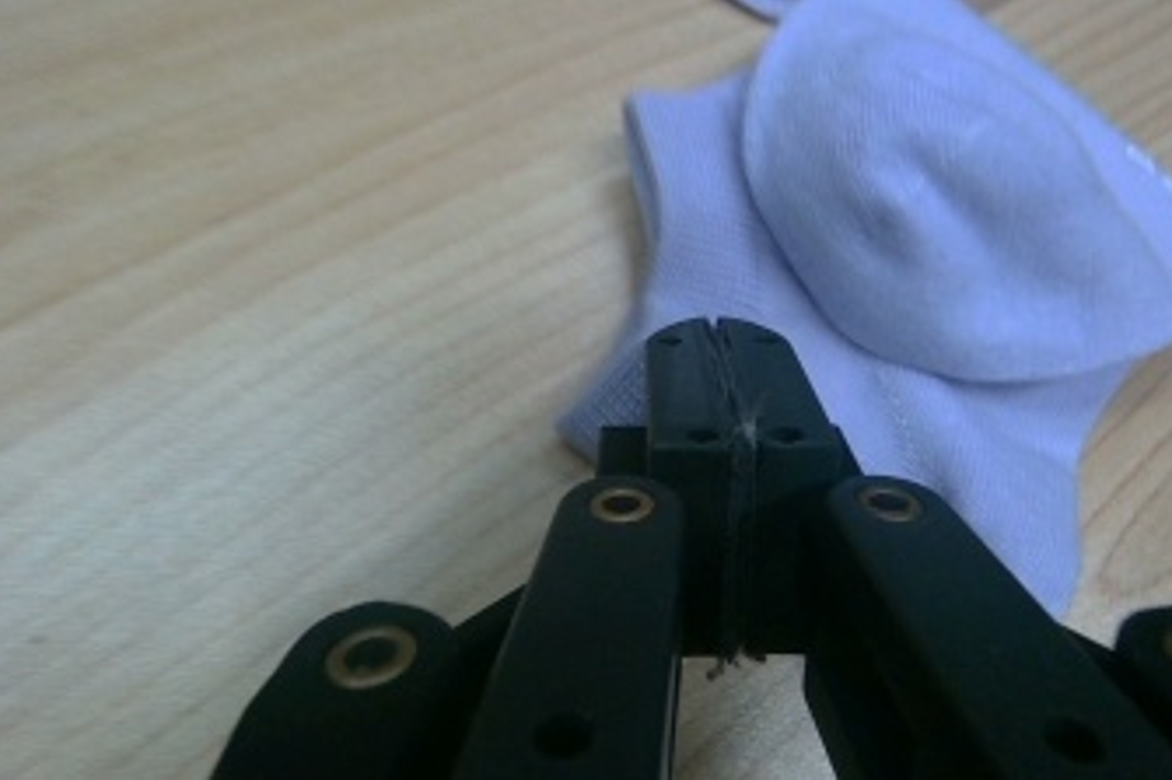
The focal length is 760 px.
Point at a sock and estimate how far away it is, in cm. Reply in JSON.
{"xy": [865, 222], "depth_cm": 10.5}
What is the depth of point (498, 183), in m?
0.130
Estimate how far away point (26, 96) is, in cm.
12.5
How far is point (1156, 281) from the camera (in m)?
0.117
